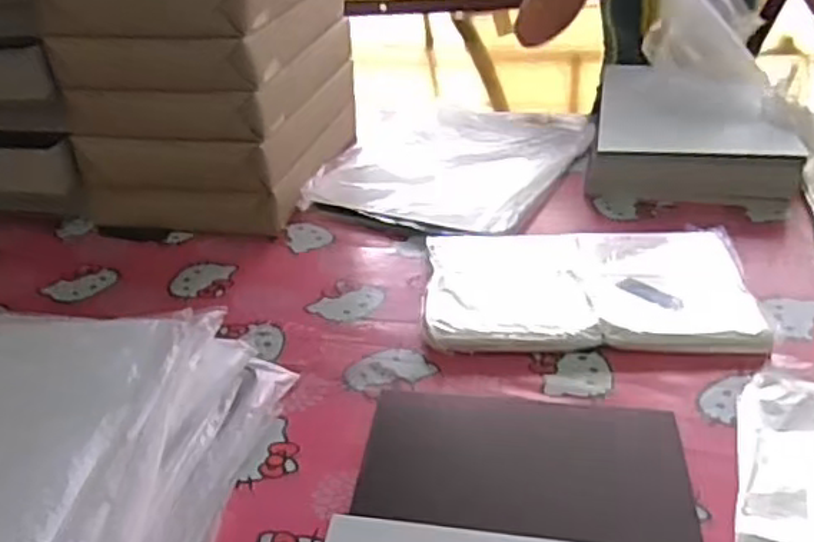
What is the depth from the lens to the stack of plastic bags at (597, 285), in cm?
84.9
